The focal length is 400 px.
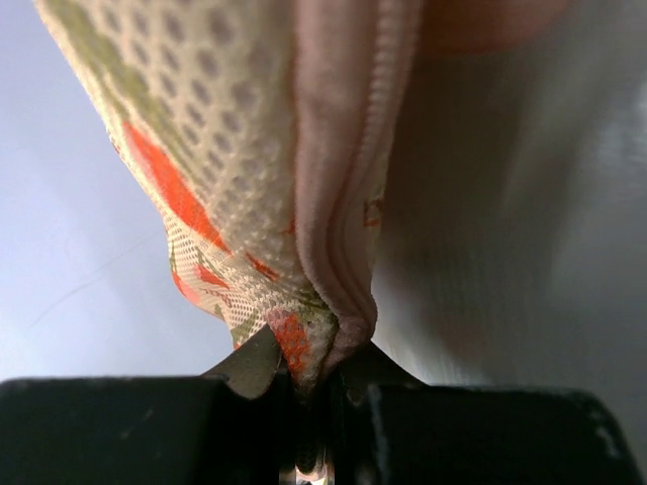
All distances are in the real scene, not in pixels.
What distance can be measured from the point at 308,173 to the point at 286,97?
0.041 ft

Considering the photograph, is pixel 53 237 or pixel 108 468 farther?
pixel 53 237

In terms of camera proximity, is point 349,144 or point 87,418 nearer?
point 87,418

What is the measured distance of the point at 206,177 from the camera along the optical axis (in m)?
0.07

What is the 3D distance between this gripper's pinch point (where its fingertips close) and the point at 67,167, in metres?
0.63

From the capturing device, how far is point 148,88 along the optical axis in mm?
60

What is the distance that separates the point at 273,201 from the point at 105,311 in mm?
783

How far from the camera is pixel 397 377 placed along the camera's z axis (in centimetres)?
7.5

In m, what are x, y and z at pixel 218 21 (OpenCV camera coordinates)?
(-0.013, -0.029, 0.050)

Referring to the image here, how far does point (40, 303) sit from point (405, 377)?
799 millimetres

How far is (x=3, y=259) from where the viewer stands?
25.13 inches

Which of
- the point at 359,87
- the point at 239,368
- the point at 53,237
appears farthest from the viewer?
the point at 53,237

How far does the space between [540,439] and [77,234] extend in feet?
2.52

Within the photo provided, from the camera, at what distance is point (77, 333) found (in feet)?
2.39

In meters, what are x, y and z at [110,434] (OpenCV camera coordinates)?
(-0.017, 0.015, 0.031)

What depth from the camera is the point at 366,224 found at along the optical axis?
78 mm

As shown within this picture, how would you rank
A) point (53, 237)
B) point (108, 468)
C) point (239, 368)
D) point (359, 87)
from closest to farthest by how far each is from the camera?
point (108, 468), point (359, 87), point (239, 368), point (53, 237)

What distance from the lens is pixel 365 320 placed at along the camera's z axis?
0.09 meters

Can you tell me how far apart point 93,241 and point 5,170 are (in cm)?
16.1

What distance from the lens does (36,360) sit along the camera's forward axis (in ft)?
2.35

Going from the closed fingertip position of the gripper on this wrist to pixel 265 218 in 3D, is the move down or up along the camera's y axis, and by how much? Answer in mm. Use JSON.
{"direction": "up", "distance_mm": 25}

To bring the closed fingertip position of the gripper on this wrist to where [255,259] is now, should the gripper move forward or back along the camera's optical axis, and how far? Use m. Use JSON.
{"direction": "back", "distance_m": 0.069}

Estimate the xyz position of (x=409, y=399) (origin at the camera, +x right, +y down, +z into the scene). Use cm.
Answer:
(0.7, 1.3, 3.3)

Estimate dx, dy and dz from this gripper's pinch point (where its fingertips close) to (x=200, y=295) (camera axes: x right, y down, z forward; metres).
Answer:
(-0.057, 0.005, 0.048)

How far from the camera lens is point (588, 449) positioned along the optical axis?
3.1cm

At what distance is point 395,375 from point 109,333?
31.85 inches

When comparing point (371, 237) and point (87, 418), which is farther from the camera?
point (371, 237)
